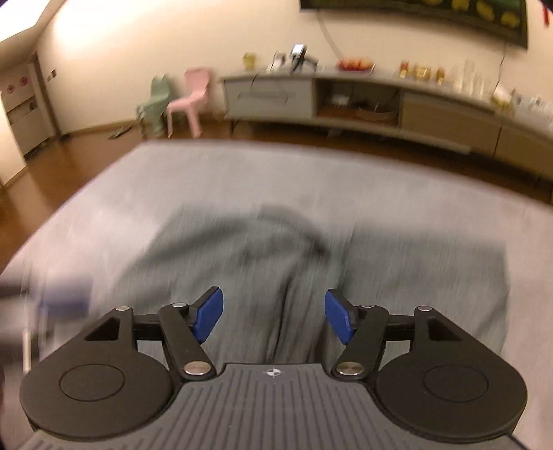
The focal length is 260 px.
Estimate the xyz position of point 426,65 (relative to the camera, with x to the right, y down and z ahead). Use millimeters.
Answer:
(924, -1068, 1162)

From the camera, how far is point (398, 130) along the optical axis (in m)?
1.23

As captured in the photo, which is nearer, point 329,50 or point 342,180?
point 342,180

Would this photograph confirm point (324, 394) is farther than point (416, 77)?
No

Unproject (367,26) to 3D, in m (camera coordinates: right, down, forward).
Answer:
(0.549, -1.295, 1.138)

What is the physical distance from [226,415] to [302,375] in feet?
0.07

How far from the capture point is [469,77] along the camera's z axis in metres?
0.99

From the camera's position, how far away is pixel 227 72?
172.3 centimetres

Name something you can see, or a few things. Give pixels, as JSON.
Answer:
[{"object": "garment", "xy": [242, 249]}]

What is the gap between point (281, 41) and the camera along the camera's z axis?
141.2 cm

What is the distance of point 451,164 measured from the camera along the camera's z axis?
1.25 m

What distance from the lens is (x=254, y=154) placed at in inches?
21.39

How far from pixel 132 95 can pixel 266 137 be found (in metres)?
1.82

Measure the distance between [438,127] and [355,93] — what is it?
0.55 metres

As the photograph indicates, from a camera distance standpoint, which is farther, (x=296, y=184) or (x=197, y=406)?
(x=296, y=184)

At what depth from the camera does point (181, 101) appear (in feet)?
5.86

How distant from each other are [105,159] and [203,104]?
1052mm

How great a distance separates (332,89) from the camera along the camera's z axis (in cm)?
141.9
